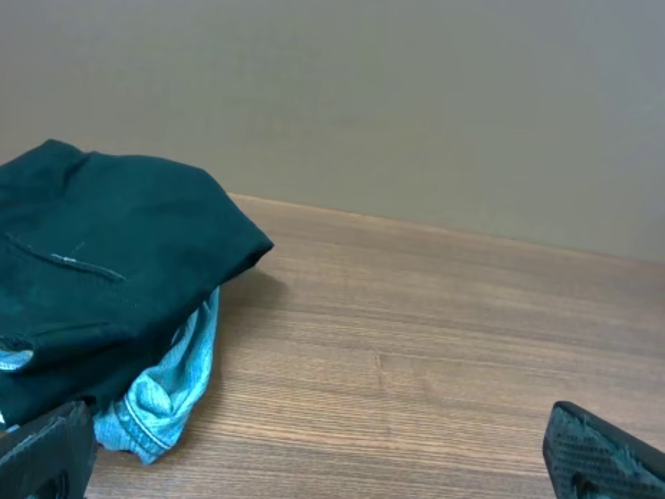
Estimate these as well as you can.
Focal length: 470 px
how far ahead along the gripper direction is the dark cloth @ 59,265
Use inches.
Approx. 8.6 in.
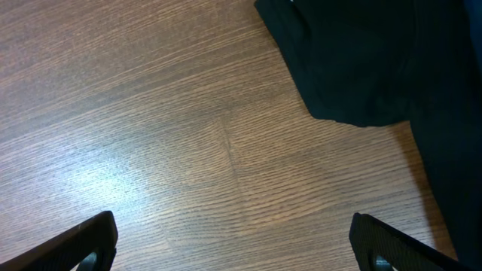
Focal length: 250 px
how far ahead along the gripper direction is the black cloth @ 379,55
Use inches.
Approx. 4.7 in.
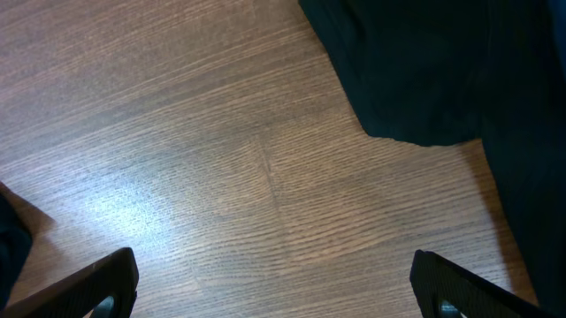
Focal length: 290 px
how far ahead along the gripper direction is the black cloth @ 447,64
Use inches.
Approx. 4.7 in.
